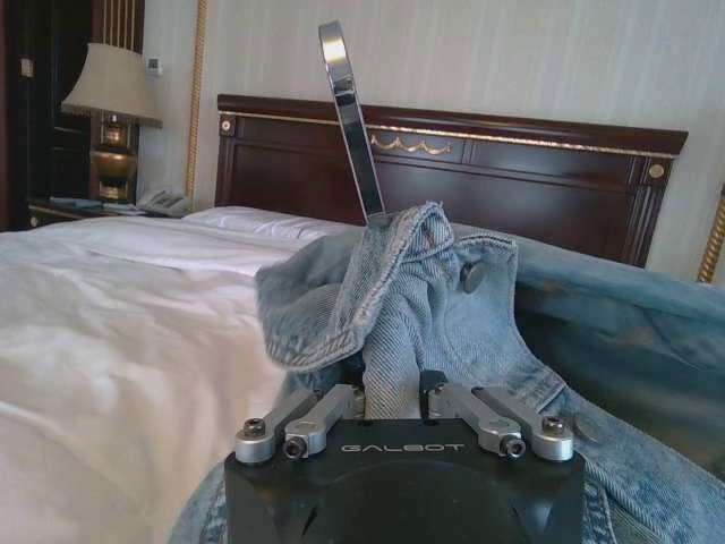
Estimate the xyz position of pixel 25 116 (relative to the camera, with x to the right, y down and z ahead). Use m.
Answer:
(-2.140, -1.035, 2.786)

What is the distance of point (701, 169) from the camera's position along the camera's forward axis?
157.8cm

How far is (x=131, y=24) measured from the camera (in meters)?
2.31

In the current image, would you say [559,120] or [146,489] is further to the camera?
[559,120]

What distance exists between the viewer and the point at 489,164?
1.78 meters

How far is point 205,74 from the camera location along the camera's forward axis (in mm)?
2203

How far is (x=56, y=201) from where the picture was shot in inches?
76.55

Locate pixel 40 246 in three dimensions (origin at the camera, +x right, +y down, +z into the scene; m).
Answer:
(-0.807, -0.084, 1.099)

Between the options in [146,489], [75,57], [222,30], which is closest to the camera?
[146,489]

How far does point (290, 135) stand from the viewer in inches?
80.50

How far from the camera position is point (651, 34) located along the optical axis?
1.56 m

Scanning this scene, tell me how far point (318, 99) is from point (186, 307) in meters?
1.53

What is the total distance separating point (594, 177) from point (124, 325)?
1.66m

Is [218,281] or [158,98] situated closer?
[218,281]

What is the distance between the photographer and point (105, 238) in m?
1.17

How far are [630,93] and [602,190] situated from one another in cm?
35.9

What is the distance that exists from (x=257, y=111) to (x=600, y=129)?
1453 millimetres

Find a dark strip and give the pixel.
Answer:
[346, 112]
